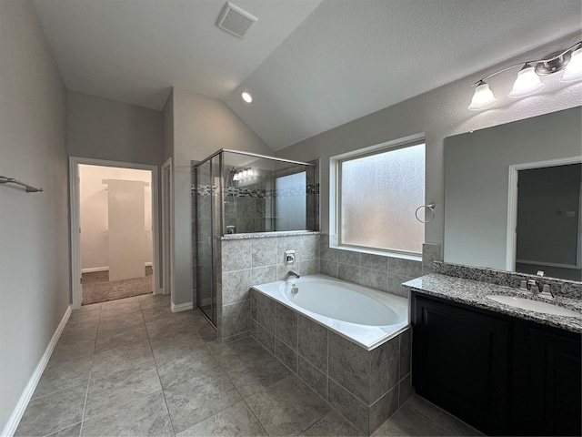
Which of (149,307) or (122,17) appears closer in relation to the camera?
(122,17)

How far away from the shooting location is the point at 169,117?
322cm

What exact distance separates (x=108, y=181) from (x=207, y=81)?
125 inches

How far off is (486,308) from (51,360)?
10.9 ft

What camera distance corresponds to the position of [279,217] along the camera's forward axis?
312 centimetres

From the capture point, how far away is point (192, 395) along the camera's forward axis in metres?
1.66

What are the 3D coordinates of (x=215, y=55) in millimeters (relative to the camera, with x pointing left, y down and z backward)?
(768, -1662, -2434)

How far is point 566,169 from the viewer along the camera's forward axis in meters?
1.42

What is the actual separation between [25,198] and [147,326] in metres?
1.71

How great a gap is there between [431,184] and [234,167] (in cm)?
203

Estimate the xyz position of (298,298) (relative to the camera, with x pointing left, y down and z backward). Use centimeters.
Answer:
(-8, 86, -258)

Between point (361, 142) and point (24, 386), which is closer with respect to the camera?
point (24, 386)

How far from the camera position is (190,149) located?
3123 mm

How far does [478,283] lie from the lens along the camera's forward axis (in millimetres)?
1694

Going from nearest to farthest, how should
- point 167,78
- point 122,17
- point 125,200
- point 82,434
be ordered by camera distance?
point 82,434
point 122,17
point 167,78
point 125,200

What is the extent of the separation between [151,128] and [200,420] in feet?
12.3

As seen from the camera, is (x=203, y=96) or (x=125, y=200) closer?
(x=203, y=96)

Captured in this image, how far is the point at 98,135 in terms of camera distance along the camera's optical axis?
3295 millimetres

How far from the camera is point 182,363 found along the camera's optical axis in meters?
2.03

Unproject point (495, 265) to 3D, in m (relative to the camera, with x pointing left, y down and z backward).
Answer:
(-1.45, 0.33, -1.69)

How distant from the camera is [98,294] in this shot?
12.2 feet

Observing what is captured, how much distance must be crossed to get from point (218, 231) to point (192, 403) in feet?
4.90

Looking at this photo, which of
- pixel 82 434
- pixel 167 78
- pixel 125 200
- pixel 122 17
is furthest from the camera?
pixel 125 200
